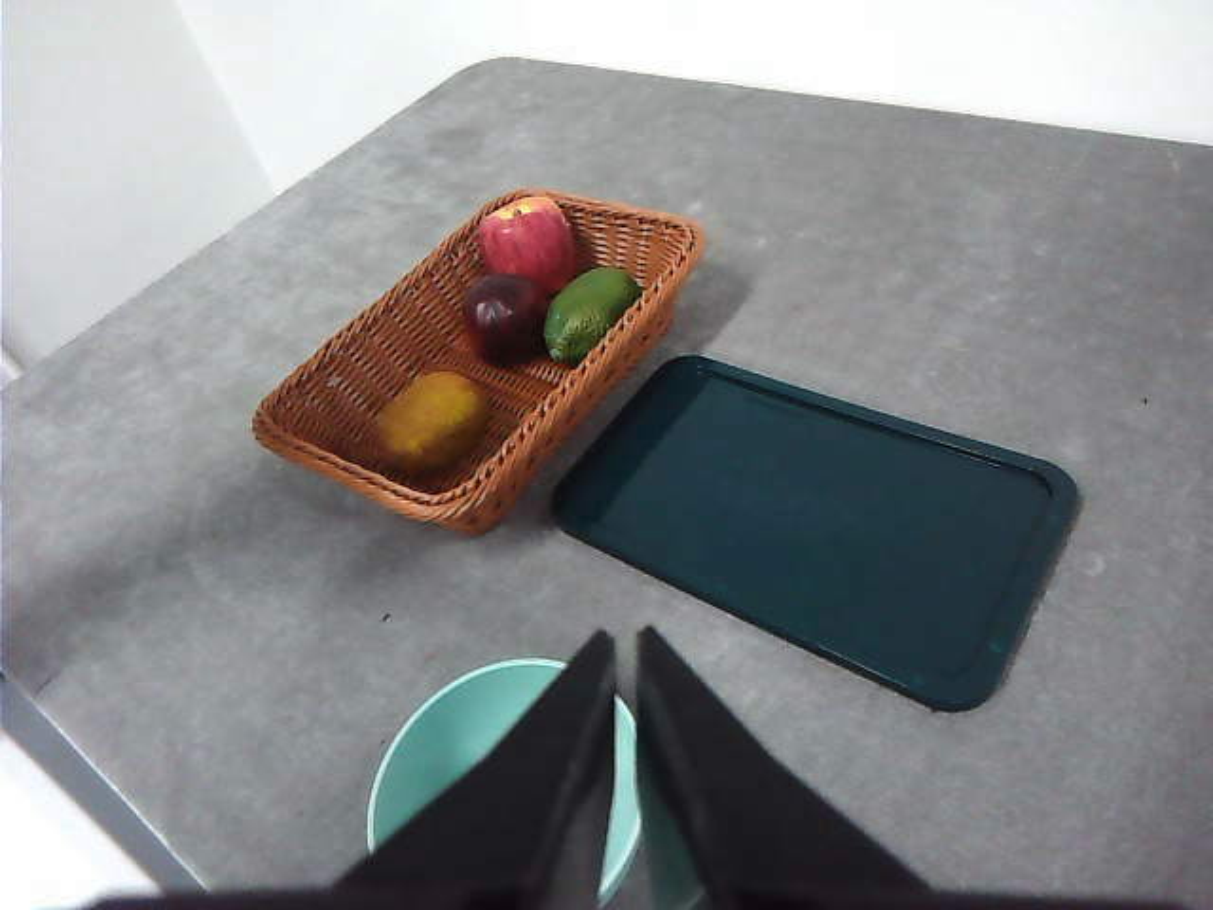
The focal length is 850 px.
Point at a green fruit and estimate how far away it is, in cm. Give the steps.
Position in the image: (590, 308)
Edge pixels: (548, 350), (622, 269)
Span in pixels = sqrt((622 - 548)^2 + (350 - 269)^2) = 110 px
Actual span: about 7.6 cm
Distance from the camera = focal length * actual span / span in pixels = 850 * 7.6 / 110 = 58.7 cm
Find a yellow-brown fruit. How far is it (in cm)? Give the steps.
Position in the image: (431, 419)
Edge pixels: (392, 464), (474, 382)
Span in pixels = sqrt((474 - 392)^2 + (464 - 382)^2) = 116 px
Actual span: about 7.3 cm
Distance from the camera = focal length * actual span / span in pixels = 850 * 7.3 / 116 = 53.5 cm
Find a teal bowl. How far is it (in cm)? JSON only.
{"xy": [455, 749], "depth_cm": 39.9}
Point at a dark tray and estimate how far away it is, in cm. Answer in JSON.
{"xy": [817, 522], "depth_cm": 48.0}
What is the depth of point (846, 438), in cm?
51.7
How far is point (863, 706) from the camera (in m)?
0.410
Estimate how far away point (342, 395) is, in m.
0.589
